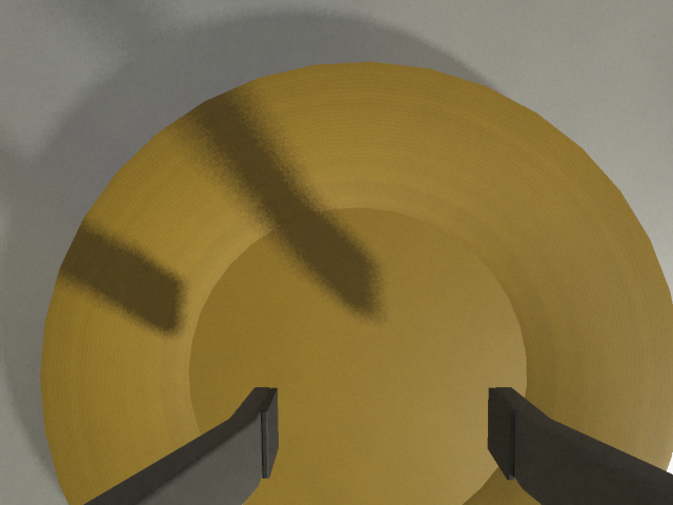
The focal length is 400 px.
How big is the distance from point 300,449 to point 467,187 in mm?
111

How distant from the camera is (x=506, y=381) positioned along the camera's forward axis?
0.143 meters

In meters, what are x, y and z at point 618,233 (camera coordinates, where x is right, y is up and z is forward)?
(0.092, 0.006, 0.130)

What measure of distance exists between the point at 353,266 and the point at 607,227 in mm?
84

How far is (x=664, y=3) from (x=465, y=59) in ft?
0.236

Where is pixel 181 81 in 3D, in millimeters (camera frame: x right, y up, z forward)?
(-56, 61, 143)

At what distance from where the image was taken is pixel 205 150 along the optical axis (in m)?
0.131

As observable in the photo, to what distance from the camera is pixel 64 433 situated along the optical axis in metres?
0.135

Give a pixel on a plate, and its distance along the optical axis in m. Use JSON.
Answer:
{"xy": [355, 293], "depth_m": 0.142}

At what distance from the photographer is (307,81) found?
128 mm

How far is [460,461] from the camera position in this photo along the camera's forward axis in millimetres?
145

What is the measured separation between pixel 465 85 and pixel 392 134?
0.089 ft

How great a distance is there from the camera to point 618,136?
14.3 cm

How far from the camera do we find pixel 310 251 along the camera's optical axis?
14.2 cm

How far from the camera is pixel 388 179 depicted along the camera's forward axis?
0.136 m
